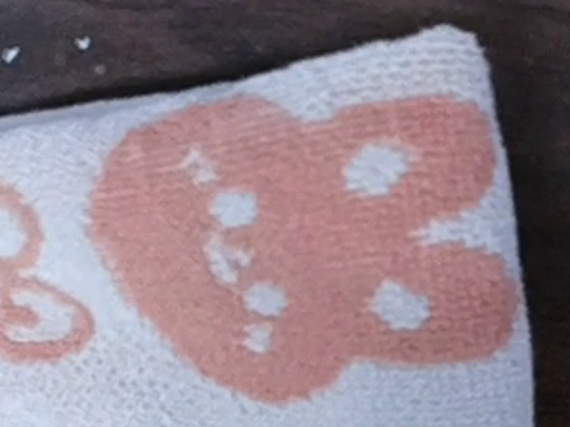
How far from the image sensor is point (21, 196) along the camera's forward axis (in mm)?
117

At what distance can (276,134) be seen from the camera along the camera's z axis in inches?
3.81

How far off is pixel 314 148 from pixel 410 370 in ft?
0.12

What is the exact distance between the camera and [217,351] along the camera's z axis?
104mm

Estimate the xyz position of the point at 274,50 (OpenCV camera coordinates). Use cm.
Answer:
(-0.3, -3.0, 11.9)

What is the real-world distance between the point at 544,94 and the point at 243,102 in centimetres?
5.0

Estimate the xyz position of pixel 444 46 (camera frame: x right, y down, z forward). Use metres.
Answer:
(0.022, -0.024, 0.088)

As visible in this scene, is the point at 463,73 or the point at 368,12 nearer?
the point at 463,73

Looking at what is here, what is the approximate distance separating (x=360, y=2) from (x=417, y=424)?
74 millimetres

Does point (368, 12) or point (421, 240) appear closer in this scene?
point (421, 240)

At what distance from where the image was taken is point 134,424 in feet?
0.36

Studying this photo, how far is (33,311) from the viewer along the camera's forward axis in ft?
0.39

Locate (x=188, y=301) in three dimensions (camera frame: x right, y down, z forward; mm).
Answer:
(-16, 14, 106)

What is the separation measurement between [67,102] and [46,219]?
3.1 cm

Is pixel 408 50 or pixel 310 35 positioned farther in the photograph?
pixel 310 35

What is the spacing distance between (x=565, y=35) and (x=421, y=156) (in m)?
0.04

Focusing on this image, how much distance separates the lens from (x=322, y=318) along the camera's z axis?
0.316ft

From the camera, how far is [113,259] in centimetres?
11.0

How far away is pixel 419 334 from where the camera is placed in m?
0.09

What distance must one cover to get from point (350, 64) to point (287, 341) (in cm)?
4.3

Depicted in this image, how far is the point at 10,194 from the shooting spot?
0.389ft
